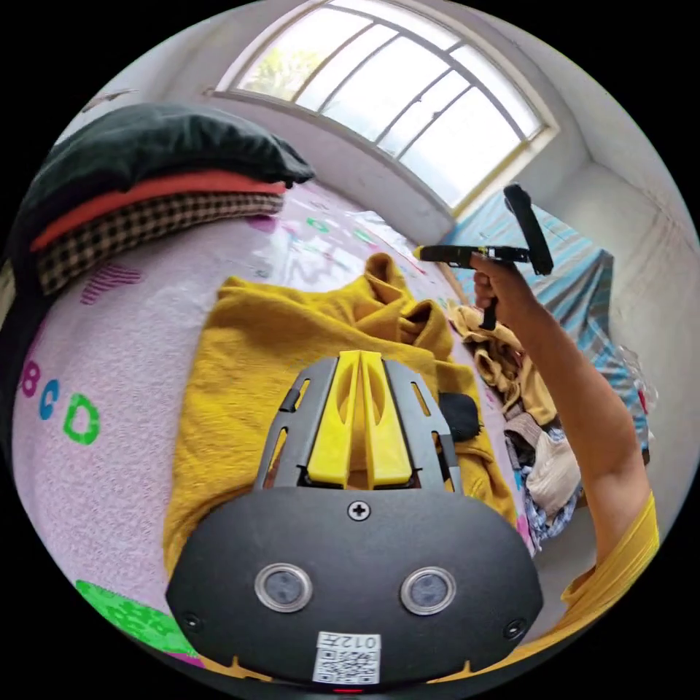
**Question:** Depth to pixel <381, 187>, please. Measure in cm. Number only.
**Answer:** 133.7

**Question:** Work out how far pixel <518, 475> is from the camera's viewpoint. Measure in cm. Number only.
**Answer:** 46.4

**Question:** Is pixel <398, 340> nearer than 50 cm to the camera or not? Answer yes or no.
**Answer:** yes

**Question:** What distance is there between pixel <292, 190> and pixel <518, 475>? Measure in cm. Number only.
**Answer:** 142.3

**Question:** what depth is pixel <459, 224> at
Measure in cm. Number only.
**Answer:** 153.5

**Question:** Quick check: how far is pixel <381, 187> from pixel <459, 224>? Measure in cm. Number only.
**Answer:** 79.7

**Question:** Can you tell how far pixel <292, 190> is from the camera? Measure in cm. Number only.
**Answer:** 72.8

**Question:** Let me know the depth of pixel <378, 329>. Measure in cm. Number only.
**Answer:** 32.5

